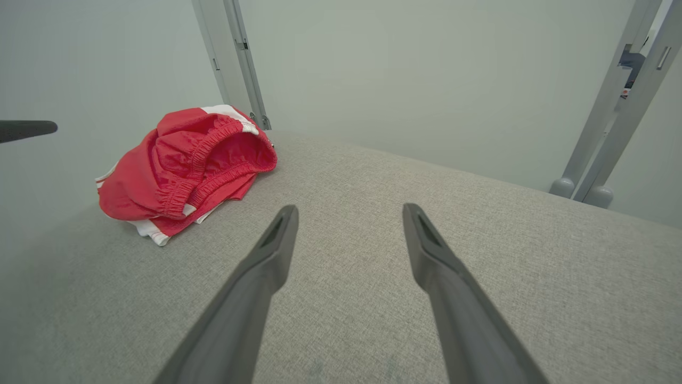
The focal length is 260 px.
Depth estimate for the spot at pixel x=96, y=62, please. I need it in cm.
approx. 60.4 centimeters

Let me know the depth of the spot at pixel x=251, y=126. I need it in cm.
approx. 35.0 centimeters

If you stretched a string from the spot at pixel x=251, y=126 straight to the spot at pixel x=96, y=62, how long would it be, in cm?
approx. 57.7 centimeters

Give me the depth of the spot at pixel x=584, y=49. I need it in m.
approx. 0.440 meters

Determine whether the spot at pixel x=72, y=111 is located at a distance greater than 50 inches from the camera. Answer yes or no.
no

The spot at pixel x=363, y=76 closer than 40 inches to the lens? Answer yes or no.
yes

